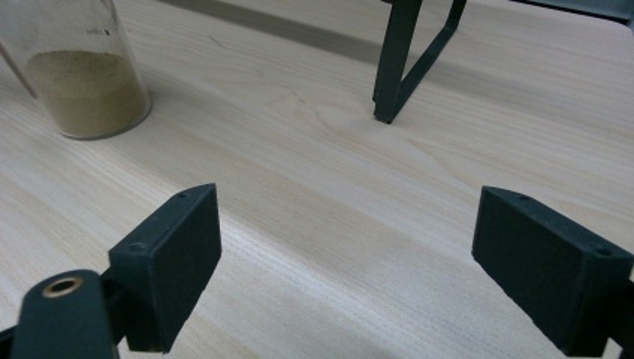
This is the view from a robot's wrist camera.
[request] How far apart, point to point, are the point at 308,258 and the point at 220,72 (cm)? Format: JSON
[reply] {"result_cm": 10.7}
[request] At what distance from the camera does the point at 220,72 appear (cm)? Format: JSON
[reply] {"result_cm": 15.3}
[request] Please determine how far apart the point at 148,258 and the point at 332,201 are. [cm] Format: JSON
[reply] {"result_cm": 7.4}
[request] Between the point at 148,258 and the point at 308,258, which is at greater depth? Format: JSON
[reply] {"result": "point at 308,258"}
